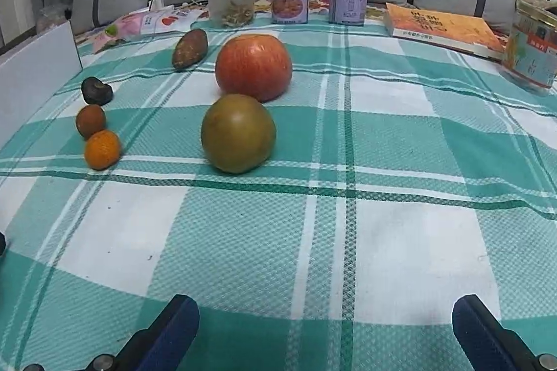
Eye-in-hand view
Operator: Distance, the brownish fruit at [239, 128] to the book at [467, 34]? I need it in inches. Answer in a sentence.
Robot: The distance separating the brownish fruit at [239, 128] and the book at [467, 34] is roughly 18.3 in.
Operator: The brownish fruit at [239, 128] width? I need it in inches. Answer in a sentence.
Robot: A grasp on the brownish fruit at [239, 128] requires a jaw opening of about 1.8 in.
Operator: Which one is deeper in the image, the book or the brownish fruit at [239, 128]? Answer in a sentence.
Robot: Of the brownish fruit at [239, 128] and the book, the more distant from the viewpoint is the book.
